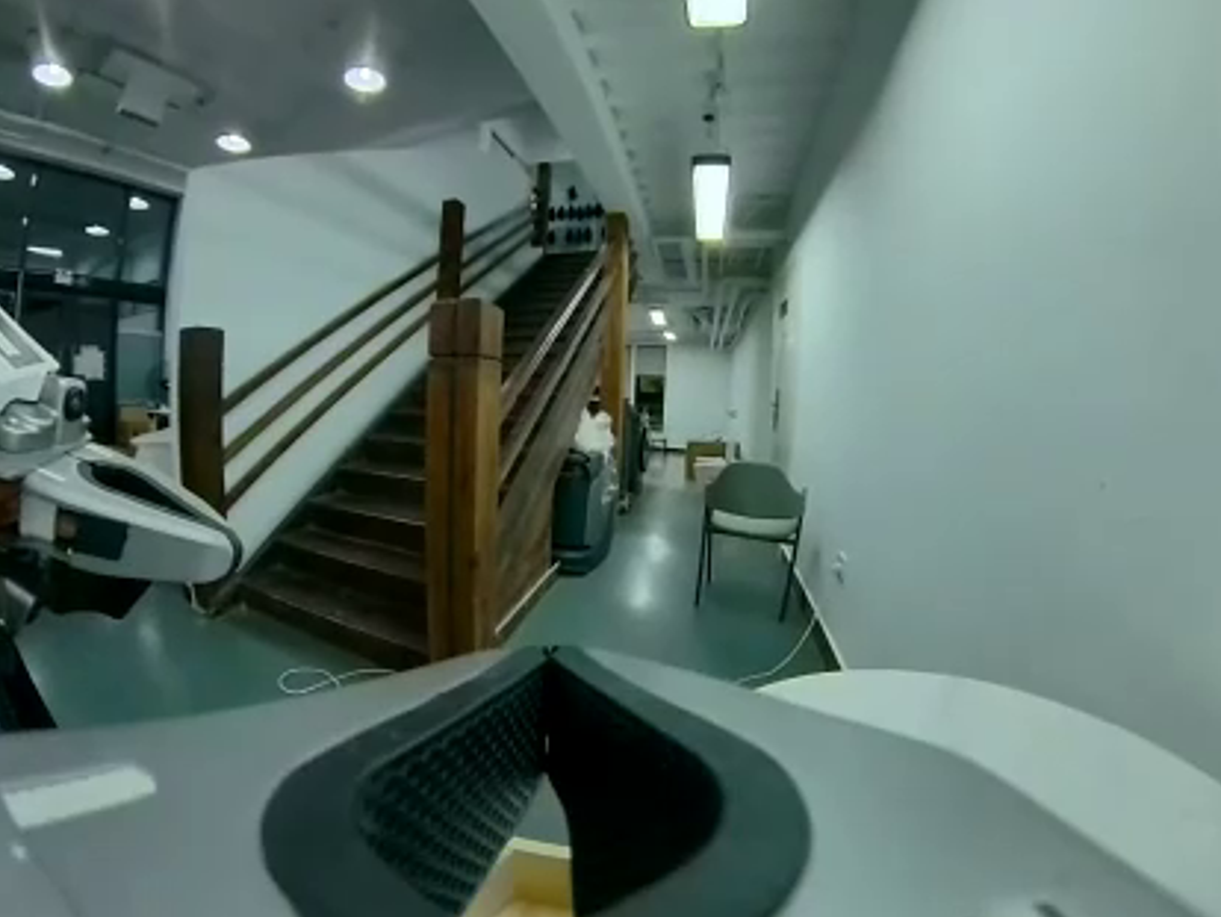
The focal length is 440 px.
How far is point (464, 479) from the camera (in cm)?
112.8
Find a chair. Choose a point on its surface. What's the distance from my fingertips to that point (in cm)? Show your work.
Where the fingertips would meet: at (528, 644), depth ~ 10.7 cm
Chair: at (741, 517), depth ~ 196.1 cm
Forward = object depth - fingertip depth = 196.1 - 10.7 = 185.4 cm
Right of the fingertips ~ 86.7 cm
Down from the fingertips ~ 32.9 cm
Straight-line distance = sqrt(forward**2 + right**2 + down**2) = sqrt(185.4**2 + 86.7**2 + 32.9**2) = 207.3 cm
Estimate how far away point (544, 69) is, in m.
1.405
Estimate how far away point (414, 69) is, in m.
3.974
